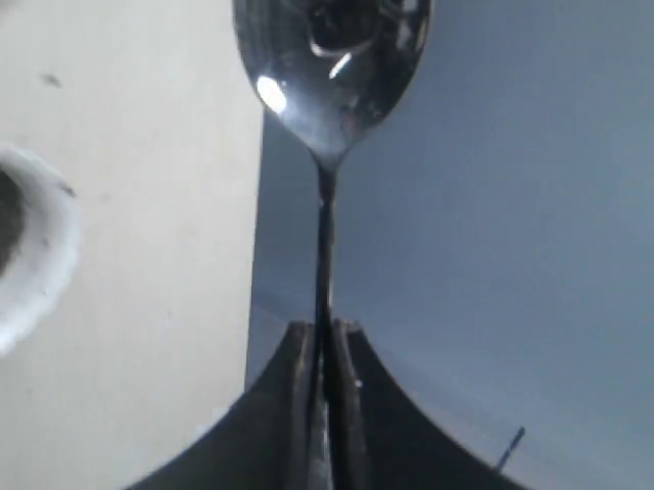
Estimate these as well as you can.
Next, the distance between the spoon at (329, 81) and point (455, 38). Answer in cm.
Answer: 63.6 cm
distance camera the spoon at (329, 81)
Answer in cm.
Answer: 10.5 cm
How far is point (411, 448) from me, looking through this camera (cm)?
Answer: 6.8 cm
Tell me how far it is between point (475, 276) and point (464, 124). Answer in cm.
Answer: 24.9 cm
